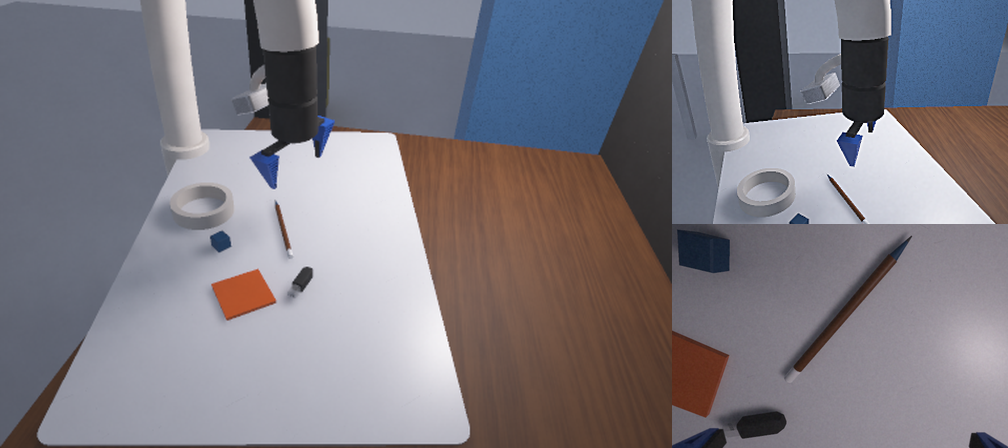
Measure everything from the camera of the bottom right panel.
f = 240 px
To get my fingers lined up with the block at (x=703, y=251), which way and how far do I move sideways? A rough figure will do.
About 0.09 m to the left.

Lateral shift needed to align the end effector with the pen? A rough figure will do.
Close to 0.01 m to the left.

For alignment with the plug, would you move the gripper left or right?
Confirmed: left.

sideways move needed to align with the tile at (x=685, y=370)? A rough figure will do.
Around 0.14 m to the left.

